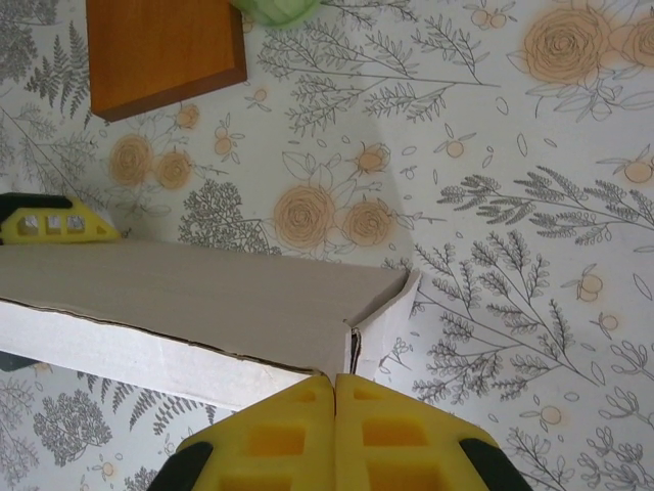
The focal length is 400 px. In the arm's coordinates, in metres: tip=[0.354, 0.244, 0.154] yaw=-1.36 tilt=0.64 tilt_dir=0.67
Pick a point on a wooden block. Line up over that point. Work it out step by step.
Wooden block: at (159, 53)
Where the gripper would land: (409, 336)
Error right in the image ≈ -0.159 m
Error up in the image ≈ 0.189 m
Image right, in the arm's axes = (cos(yaw), sin(yaw)) = (cos(-1.36), sin(-1.36)) = (0.209, -0.978)
Image up, in the arm's axes = (-sin(yaw), cos(yaw)) = (0.978, 0.209)
Move = error right * image right + error up * image up = -0.159 * (0.209, -0.978) + 0.189 * (0.978, 0.209) = (0.152, 0.195) m
Goal = tip + move = (0.354, 0.244) + (0.152, 0.195) = (0.506, 0.439) m
Distance to move = sqrt(0.152^2 + 0.195^2) = 0.247 m
Lined up already (within 0.02 m)? 0.247 >= 0.02, so no
